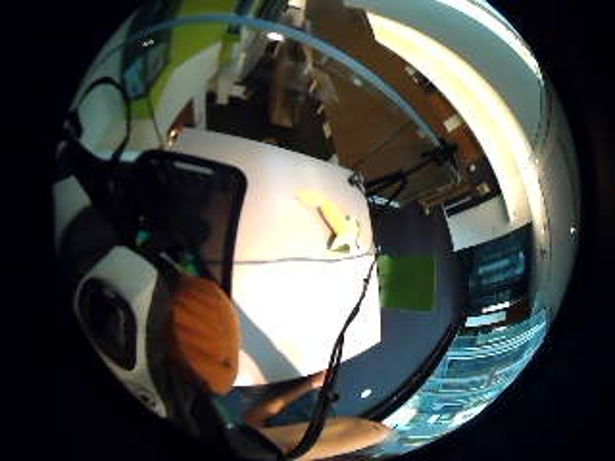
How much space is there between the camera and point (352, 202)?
0.648 meters

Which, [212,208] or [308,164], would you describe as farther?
[308,164]

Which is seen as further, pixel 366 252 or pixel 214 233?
pixel 366 252

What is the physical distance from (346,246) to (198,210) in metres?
0.494

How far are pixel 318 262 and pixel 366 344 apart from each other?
1.439ft

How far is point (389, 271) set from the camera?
103.3 centimetres

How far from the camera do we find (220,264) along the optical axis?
0.326 m

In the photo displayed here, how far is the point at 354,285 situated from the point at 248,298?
0.386 meters

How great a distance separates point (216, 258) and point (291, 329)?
0.974 ft

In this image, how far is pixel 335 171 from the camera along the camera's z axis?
0.649m

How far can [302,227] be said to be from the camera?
0.489 m

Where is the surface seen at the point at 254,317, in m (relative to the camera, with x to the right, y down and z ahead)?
(-0.157, 0.263, 0.334)

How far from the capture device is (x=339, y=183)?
0.638 meters

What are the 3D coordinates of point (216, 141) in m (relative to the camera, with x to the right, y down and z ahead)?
(-0.344, -0.289, 0.415)

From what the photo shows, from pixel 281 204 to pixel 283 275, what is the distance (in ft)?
0.745

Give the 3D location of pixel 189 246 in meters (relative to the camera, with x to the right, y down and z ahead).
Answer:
(-0.313, 0.064, 0.295)

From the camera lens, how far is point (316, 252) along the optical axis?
48.9cm

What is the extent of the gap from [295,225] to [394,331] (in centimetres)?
215.1

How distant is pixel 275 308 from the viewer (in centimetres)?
37.1

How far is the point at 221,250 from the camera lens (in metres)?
0.339
